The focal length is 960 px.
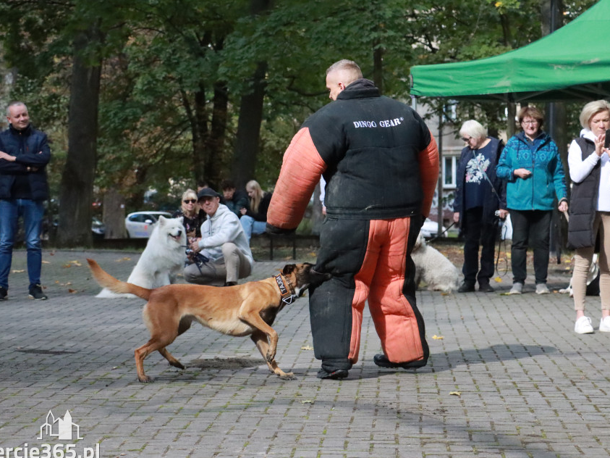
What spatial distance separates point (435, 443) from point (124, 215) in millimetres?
38650

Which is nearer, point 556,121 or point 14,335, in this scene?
point 14,335

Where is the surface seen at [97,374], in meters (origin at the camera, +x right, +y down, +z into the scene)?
(-1.39, 0.97, 6.48)

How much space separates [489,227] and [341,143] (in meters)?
6.09

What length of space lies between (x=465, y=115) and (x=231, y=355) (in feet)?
78.7

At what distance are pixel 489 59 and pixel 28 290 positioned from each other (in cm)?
642

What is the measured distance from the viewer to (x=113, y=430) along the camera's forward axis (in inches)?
189

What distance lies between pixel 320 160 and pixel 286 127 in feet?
92.4

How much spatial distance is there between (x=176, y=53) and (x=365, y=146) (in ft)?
67.6

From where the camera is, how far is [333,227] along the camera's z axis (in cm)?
616

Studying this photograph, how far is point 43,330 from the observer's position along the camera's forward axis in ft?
28.7

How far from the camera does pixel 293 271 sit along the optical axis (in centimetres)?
635

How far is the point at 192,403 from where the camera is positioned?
5513mm

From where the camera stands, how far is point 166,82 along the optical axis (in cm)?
2809

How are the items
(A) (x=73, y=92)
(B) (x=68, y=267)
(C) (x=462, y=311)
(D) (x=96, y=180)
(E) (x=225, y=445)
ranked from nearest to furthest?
(E) (x=225, y=445), (C) (x=462, y=311), (B) (x=68, y=267), (A) (x=73, y=92), (D) (x=96, y=180)

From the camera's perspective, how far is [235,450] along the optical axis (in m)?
4.42

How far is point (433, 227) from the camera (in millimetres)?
41118

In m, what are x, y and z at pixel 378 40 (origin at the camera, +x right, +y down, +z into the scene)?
(1.54, -3.91, 20.02)

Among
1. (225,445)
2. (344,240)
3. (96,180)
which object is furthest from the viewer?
(96,180)

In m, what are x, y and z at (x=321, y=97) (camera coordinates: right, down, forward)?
(0.48, -3.78, 27.71)

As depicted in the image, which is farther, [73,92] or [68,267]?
[73,92]

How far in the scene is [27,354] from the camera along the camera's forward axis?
7.35 meters

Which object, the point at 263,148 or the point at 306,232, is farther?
the point at 263,148
